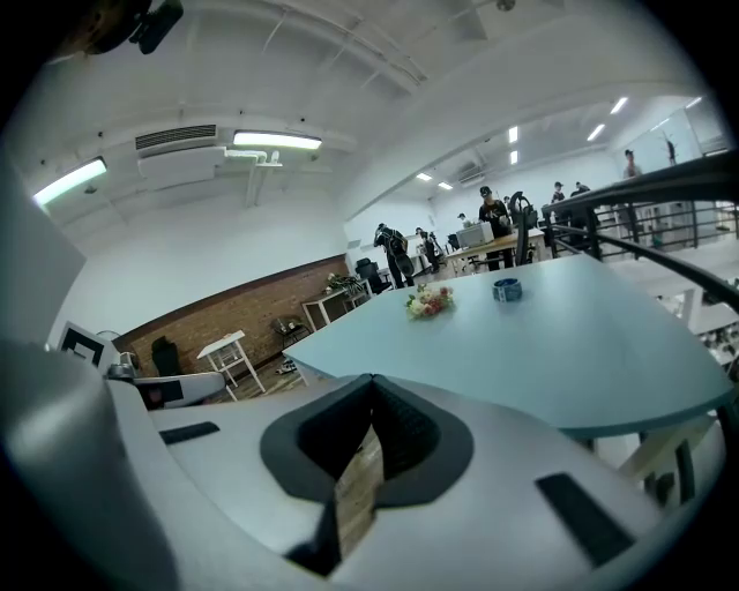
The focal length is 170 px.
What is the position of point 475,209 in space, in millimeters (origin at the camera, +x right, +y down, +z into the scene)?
(3370, -2663, 4835)

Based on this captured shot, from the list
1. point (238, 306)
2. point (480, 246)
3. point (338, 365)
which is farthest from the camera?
point (238, 306)

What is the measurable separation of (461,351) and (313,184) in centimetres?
428.5

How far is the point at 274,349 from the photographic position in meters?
2.769

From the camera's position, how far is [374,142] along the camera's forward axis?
256.3cm

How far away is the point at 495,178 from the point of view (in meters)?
4.086

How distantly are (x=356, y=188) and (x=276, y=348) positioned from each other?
3.424 metres

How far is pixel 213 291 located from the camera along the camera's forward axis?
2178 millimetres

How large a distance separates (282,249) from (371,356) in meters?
3.166

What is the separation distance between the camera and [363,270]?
12.989ft

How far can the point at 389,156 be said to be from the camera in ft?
8.261

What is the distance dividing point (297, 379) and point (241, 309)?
5.303ft

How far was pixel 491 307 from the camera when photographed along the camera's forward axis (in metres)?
0.443

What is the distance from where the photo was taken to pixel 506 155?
3.609m

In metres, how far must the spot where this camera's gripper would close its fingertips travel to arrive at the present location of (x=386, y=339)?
0.416

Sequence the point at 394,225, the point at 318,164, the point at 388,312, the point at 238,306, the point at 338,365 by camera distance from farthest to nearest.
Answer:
1. the point at 394,225
2. the point at 318,164
3. the point at 238,306
4. the point at 388,312
5. the point at 338,365

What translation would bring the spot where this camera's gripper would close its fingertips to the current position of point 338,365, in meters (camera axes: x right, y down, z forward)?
(-0.080, 0.148, 0.347)

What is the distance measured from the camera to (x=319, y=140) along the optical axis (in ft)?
6.247

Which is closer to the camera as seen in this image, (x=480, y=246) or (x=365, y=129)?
(x=480, y=246)

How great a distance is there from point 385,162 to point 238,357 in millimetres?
3690

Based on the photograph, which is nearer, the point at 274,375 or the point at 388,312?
the point at 388,312

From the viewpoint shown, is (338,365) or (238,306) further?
(238,306)

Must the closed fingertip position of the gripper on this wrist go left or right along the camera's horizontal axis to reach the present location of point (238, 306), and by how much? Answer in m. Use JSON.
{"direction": "left", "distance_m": 2.186}

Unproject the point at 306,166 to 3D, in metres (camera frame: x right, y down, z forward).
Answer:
(-1.250, -2.449, 2.872)

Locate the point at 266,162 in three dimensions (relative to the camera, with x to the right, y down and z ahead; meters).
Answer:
(-1.490, -1.855, 1.929)

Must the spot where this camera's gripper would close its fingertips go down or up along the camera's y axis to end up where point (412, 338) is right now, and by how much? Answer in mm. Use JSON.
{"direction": "down", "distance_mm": 74}

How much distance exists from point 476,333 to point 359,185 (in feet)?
11.841
